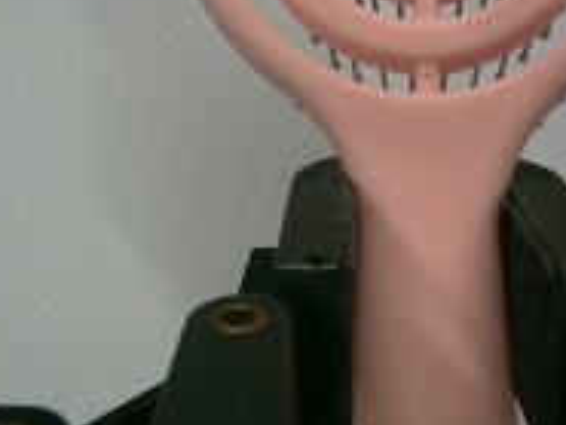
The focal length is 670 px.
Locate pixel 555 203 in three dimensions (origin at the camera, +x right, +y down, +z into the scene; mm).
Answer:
(35, -1, 83)

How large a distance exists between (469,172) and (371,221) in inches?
0.57

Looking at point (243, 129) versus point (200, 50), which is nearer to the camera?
point (243, 129)

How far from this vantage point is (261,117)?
215 mm

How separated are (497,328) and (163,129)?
0.504 feet

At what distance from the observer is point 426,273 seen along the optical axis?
0.085 metres

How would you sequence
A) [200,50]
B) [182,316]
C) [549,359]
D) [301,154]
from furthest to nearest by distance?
[200,50], [301,154], [182,316], [549,359]

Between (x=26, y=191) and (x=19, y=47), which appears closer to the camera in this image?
(x=26, y=191)

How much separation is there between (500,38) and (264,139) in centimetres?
13.1

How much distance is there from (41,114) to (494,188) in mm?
179

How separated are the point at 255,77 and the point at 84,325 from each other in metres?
0.095

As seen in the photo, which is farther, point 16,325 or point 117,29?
point 117,29

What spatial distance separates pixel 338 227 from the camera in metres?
0.081

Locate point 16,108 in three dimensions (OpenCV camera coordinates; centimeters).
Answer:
(-8.7, -3.5, 22.9)

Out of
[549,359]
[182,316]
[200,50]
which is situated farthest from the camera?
[200,50]

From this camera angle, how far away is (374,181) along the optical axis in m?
0.088

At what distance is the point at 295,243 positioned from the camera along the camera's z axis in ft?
0.259

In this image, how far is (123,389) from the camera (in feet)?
0.568

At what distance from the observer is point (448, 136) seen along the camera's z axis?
86 millimetres

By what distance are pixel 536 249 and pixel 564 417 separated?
19 mm

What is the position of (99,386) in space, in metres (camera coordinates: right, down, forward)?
(-0.045, 0.043, 0.174)

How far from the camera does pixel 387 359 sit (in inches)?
3.32

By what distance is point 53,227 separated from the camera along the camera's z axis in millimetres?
202
